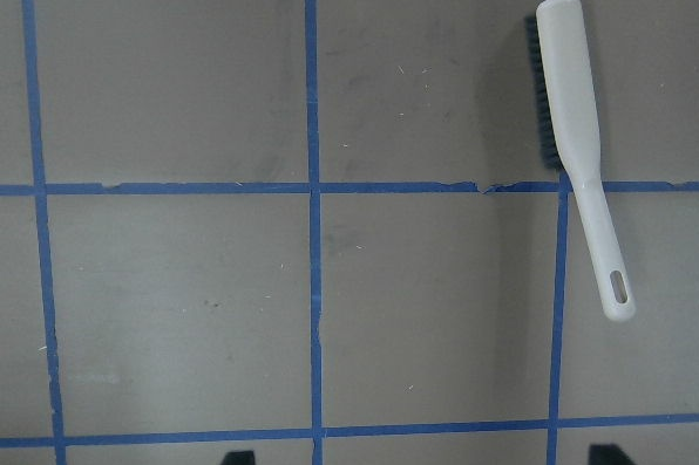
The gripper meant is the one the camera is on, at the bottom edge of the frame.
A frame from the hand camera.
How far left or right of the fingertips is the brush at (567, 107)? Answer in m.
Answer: 0.145 to the right
